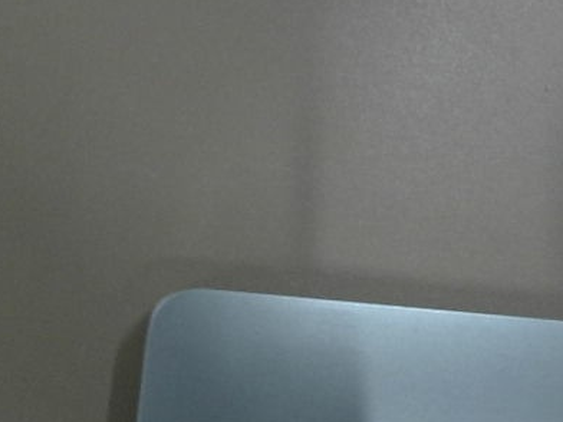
- Where along the depth axis is the point at (431, 157), counting from the camera? Measure in cm.
- 18.8 cm
- does the camera sit more than 40 cm from the point at (547, 231)
- No
- Need the closer of the point at (443, 43) and the point at (25, 160) to the camera.
- The point at (25, 160)
- Where along the depth axis is the point at (61, 193), counting from the camera? Measure in cm.
- 16.8 cm
- Checking: how far is the point at (342, 75) from the point at (547, 231)? Measure in cm.
- 7.6 cm
- The point at (61, 193) is how far from the point at (236, 15)? Measure in cm.
- 6.6 cm
